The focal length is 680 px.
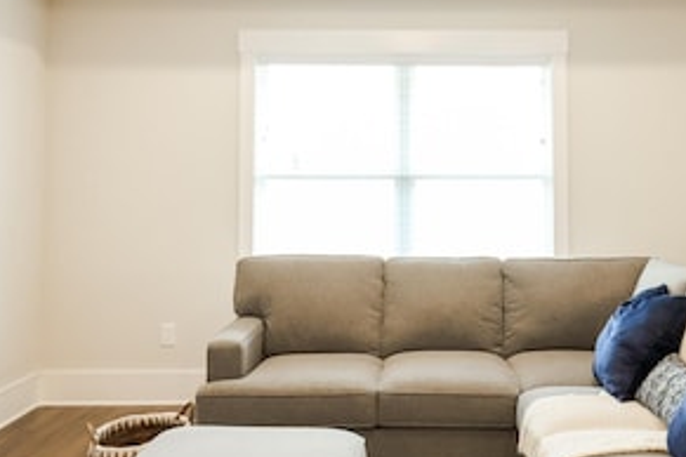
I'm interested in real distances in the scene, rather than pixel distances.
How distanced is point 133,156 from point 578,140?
2734 millimetres

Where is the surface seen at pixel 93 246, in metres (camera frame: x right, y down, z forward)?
(-1.48, 0.08, 4.45)

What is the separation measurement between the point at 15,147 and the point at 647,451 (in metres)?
3.64

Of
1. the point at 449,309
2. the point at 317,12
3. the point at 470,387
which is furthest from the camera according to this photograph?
the point at 317,12

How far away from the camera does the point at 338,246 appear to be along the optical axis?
14.2 ft

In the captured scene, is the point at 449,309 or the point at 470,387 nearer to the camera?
the point at 470,387

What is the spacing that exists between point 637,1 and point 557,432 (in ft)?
9.28

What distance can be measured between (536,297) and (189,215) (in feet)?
7.07

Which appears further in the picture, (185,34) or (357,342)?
(185,34)

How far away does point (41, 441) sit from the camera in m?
3.87

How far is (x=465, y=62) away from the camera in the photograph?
4.11m

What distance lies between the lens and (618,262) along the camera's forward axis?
11.4ft

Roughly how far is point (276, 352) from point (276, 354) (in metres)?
0.02

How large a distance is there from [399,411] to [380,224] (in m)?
1.53

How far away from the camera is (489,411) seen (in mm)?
2915

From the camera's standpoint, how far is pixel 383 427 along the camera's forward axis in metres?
3.03

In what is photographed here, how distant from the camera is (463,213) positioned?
4.22m

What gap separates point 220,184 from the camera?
432cm

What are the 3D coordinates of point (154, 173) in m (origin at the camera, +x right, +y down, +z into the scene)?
(-1.12, -0.36, 4.36)

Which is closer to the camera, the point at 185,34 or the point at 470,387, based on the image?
the point at 470,387

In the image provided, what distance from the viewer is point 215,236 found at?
4.35 meters

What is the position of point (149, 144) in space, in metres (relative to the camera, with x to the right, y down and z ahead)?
(-1.15, -0.53, 4.36)

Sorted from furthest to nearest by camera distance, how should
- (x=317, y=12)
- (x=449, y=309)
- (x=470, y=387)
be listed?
(x=317, y=12)
(x=449, y=309)
(x=470, y=387)
